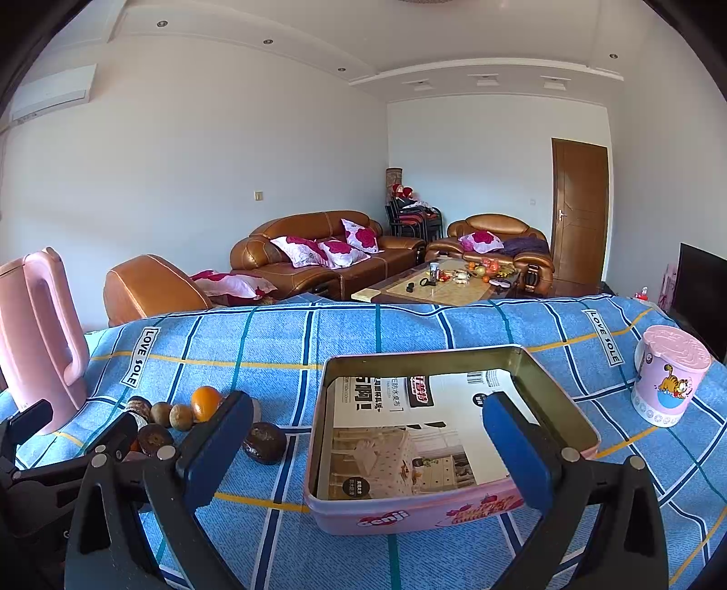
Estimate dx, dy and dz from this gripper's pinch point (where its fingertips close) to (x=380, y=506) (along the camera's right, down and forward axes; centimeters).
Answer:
(0.6, 6.6, -0.8)

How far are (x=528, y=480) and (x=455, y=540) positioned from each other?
4.66 inches

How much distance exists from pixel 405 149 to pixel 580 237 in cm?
302.4

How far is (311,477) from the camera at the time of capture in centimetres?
14.2

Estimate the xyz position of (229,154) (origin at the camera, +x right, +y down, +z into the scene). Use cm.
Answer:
(-125.1, -145.3, 203.2)

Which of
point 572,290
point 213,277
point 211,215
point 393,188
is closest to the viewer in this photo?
point 213,277

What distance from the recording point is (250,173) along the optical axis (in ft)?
7.456

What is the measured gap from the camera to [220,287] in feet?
4.127

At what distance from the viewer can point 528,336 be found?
296 mm

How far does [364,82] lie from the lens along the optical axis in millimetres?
2929

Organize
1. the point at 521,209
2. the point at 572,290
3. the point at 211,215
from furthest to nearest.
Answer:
the point at 521,209 > the point at 572,290 > the point at 211,215

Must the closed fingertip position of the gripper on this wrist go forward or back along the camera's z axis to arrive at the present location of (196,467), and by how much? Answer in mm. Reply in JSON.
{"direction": "back", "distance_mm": 73}

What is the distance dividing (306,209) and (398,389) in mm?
3060

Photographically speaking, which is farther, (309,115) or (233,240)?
(309,115)

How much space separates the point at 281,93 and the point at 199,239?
6.079ft

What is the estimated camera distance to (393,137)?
3958mm

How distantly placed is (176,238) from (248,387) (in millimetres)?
2226

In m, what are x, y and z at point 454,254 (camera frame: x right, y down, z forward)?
(1.041, -0.689, 3.141)

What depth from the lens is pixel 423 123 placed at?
363.7cm

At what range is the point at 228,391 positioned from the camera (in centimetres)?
26.8

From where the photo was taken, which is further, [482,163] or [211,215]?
[482,163]

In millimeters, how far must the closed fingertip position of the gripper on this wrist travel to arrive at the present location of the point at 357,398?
139

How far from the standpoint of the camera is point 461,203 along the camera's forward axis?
12.431ft

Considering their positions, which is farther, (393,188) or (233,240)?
(393,188)

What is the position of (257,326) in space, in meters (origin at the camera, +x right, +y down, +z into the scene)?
(-0.131, 0.017, 0.318)

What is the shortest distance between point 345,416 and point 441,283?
5.152ft

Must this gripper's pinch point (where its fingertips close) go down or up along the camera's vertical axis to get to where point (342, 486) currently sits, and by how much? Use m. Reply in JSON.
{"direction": "down", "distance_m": 0.089}
